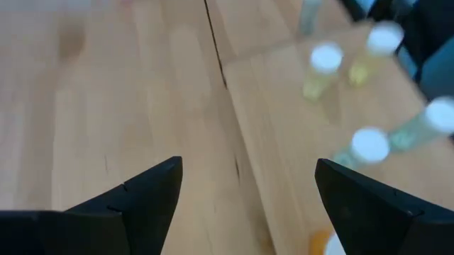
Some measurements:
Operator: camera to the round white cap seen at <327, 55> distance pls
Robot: 20.2 centimetres
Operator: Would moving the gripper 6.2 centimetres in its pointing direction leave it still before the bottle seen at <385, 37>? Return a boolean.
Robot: true
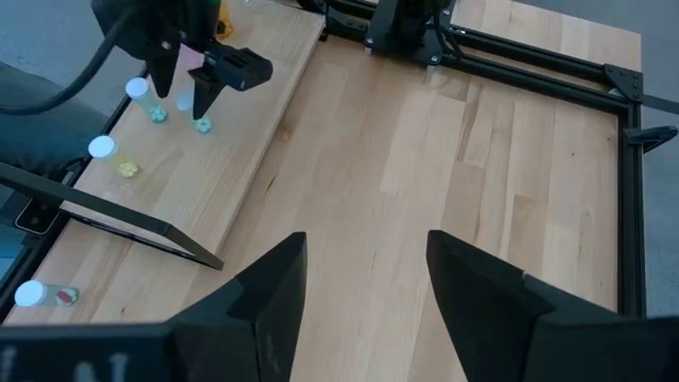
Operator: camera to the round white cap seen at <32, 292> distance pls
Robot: 35.5 centimetres
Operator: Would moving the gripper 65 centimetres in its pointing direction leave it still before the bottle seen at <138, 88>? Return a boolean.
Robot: false
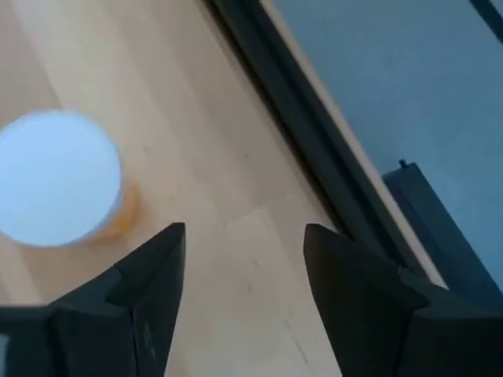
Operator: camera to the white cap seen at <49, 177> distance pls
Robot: 11.0 centimetres
